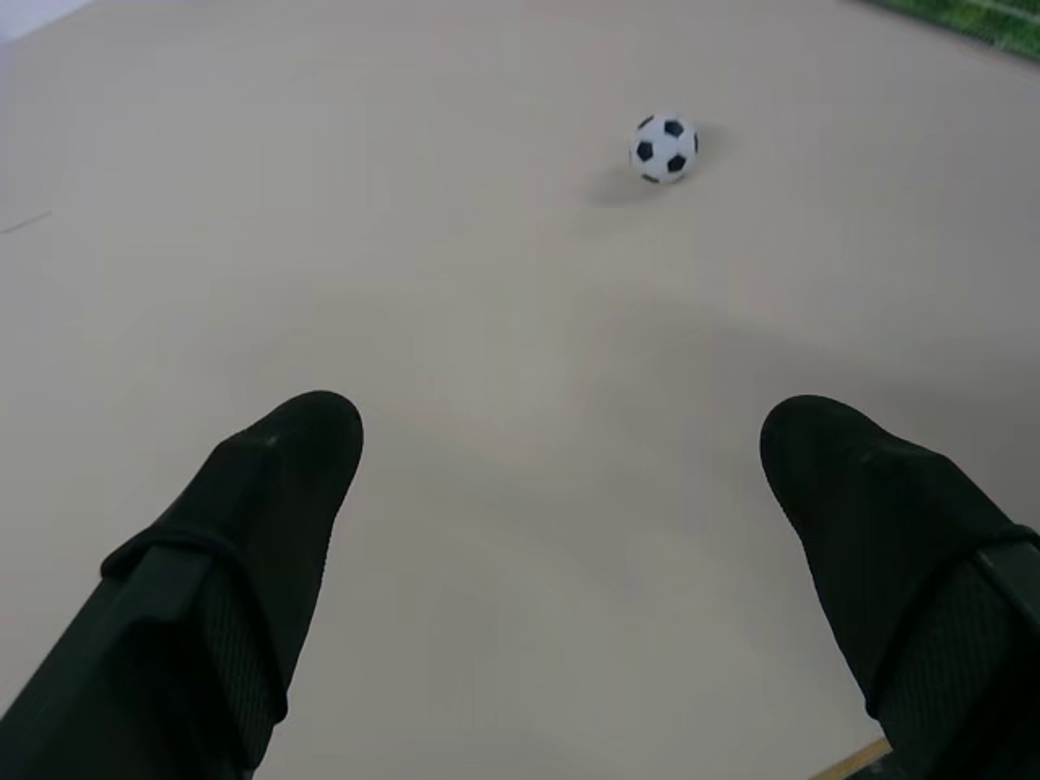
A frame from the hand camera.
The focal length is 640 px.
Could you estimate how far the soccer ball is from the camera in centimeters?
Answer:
24.2
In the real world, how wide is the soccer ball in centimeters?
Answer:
2.5
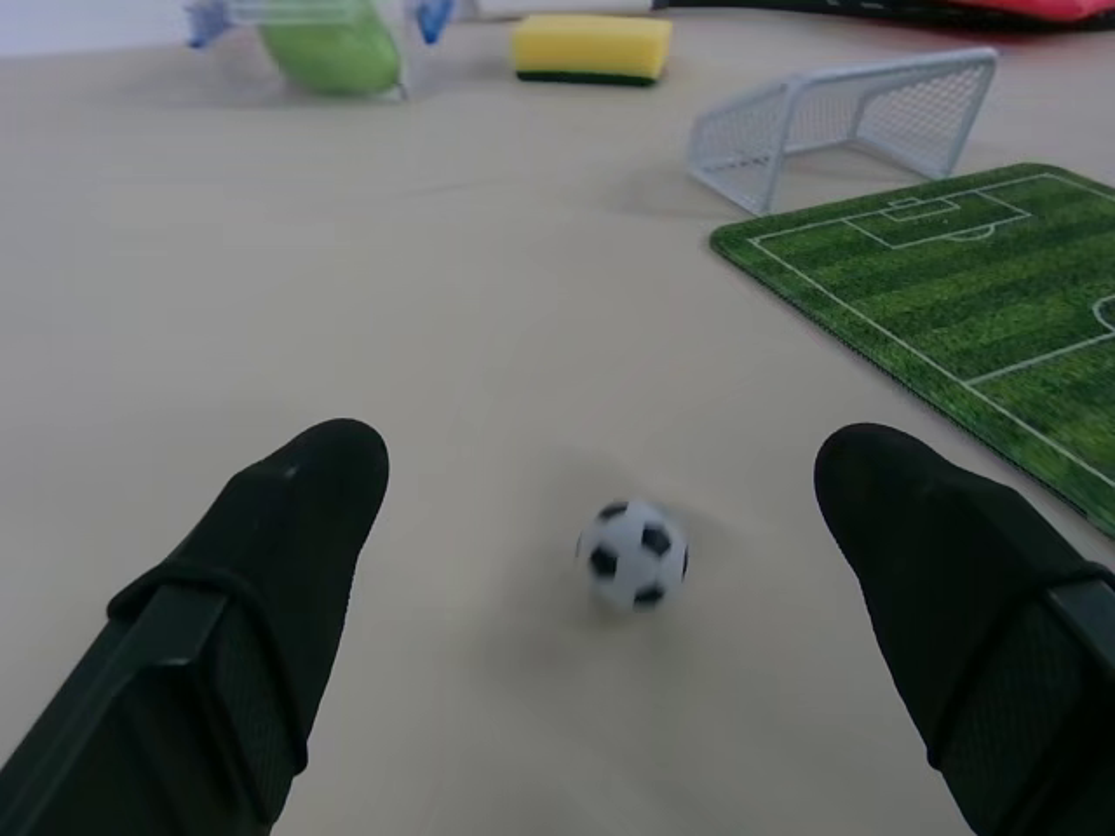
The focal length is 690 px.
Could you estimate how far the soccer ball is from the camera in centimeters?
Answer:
13.7
